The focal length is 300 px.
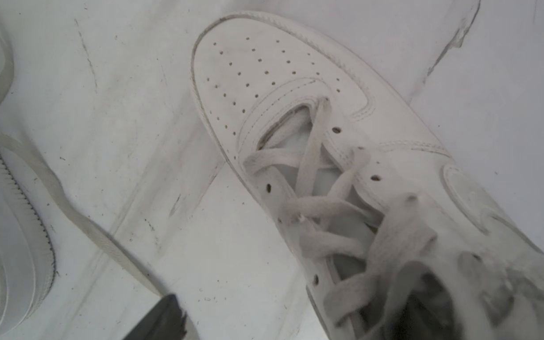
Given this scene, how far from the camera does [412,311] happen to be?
0.270 feet

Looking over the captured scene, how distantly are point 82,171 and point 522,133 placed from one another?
306 mm

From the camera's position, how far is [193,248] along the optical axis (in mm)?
218

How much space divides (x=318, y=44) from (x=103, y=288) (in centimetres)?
22.1

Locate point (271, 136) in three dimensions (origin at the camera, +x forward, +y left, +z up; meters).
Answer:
(0.140, 0.000, 0.015)

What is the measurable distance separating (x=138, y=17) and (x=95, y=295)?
198mm

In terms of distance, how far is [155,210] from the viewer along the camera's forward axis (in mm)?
224

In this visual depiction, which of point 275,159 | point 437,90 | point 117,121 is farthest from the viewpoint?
point 117,121

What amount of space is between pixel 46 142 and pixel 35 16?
0.10 meters

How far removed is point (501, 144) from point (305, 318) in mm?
160

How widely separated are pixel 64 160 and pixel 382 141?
0.786 feet

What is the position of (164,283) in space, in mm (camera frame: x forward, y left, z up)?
(223, 75, -73)

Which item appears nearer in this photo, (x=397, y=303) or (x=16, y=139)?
(x=397, y=303)

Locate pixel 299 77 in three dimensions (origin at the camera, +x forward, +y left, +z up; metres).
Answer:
(0.147, -0.014, 0.044)

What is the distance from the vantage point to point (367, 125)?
13.4 cm

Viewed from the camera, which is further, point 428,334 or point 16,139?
point 16,139

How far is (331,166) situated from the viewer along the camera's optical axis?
123 mm

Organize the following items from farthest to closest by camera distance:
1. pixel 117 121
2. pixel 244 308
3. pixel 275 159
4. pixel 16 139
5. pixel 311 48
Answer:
pixel 16 139 → pixel 117 121 → pixel 244 308 → pixel 311 48 → pixel 275 159

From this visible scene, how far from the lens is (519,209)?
0.17m

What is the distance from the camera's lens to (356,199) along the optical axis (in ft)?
0.37

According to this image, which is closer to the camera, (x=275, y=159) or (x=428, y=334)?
(x=428, y=334)

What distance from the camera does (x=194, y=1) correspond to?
0.22 meters

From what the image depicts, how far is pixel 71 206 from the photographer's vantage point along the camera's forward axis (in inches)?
9.49
